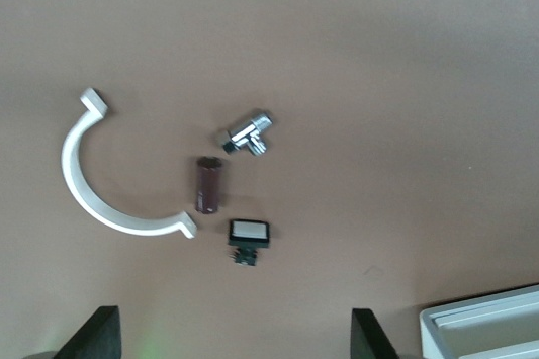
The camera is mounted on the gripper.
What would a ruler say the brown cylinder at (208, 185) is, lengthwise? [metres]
I make the brown cylinder at (208, 185) about 0.066 m.
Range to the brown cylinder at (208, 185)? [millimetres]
Estimated at 439 mm.
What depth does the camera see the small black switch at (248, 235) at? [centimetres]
I'd estimate 46.9 cm.
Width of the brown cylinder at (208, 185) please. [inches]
About 1.1 in, judging by the image.
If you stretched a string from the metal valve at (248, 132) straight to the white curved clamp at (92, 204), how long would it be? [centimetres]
20.4 cm or so.
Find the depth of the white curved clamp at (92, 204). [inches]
Somewhere near 18.0 in.
